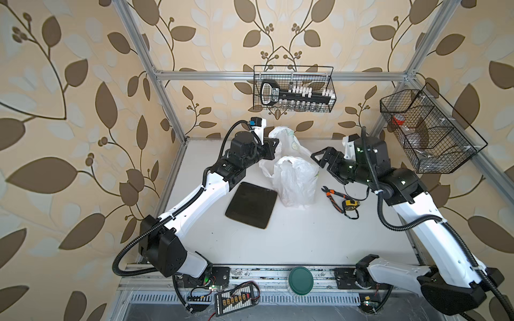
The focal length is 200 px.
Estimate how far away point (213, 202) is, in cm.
51.5
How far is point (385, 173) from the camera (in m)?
0.48
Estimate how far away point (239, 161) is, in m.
0.57
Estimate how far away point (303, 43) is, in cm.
84.1
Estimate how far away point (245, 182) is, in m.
1.01
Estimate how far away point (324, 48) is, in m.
0.86
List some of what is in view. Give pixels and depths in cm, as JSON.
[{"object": "black square tray", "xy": [253, 205], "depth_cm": 93.2}, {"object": "black tool in basket", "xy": [270, 94], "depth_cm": 86.3}]
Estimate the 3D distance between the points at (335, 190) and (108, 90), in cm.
103.6
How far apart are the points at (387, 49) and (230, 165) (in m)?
0.85
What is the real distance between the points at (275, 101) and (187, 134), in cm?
66.3
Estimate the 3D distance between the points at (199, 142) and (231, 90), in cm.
40.4
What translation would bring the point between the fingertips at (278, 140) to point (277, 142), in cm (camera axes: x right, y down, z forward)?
-0.5, 0.6, -1.1
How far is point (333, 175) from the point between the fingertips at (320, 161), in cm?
8.4
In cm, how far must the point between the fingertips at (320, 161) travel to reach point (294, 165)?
8.7
